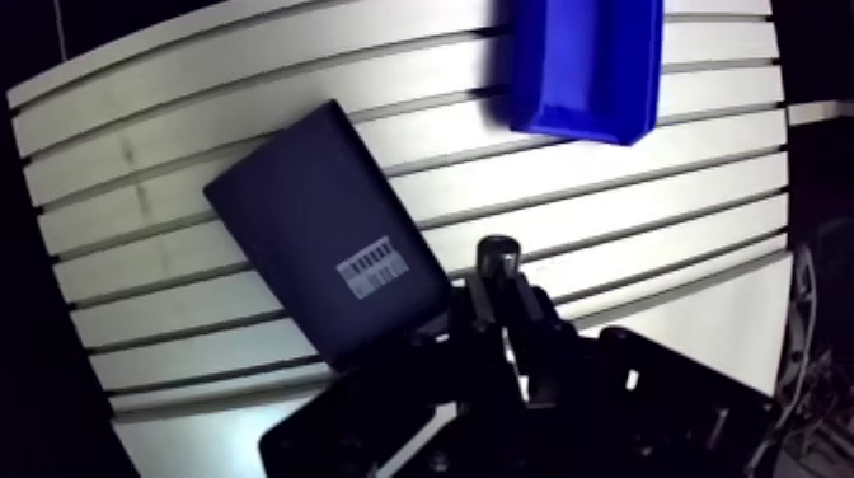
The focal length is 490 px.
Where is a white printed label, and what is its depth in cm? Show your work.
Location: (375, 266)
Edges: (347, 284), (397, 252)
Apparent size = √((397 - 347)² + (284 - 252)²) = 59 px
Real size ≈ 4.9 cm
Depth = focal length × real size / apparent size = 490 × 4.9 / 59 = 40.7 cm
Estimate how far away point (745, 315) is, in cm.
47.0
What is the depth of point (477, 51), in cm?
37.8
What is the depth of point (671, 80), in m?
0.402
